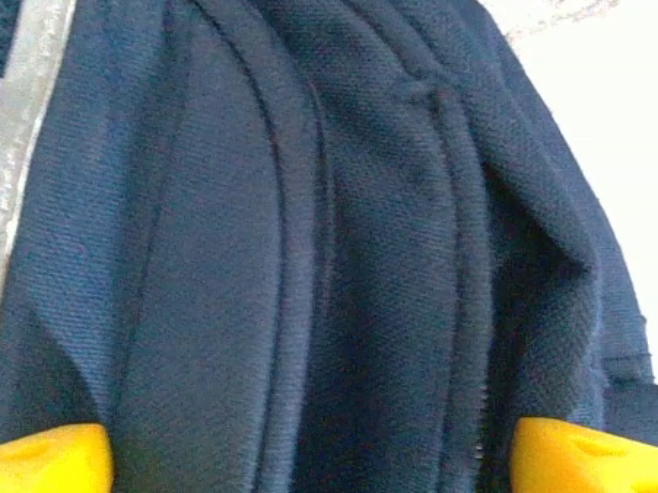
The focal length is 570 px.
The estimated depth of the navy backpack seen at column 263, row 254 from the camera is 88 mm.
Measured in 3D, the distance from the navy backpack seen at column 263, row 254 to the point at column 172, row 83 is 33 mm.
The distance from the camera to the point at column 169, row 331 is 91 mm.
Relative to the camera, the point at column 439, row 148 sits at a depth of 90 mm.
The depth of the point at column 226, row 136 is 91 mm.
